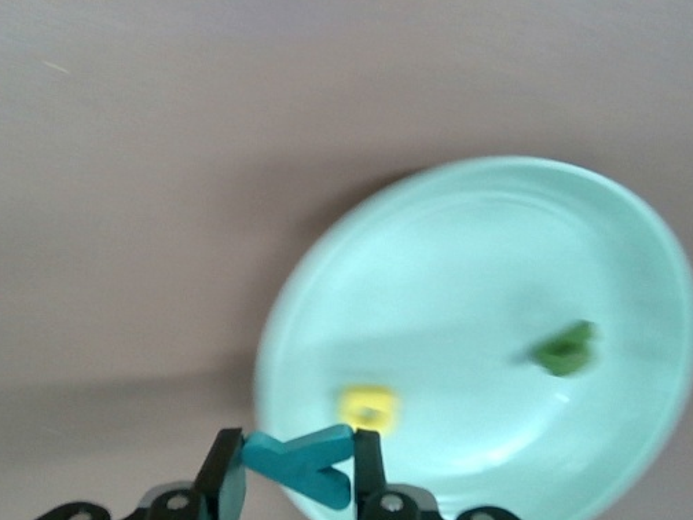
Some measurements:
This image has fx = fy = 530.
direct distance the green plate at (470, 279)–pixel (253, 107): 118mm
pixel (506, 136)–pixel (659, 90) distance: 72mm
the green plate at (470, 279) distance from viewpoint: 239mm
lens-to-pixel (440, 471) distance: 267mm
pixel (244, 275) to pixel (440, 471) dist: 141mm
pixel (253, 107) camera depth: 208mm
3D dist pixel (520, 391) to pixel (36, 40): 254mm
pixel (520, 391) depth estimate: 261mm
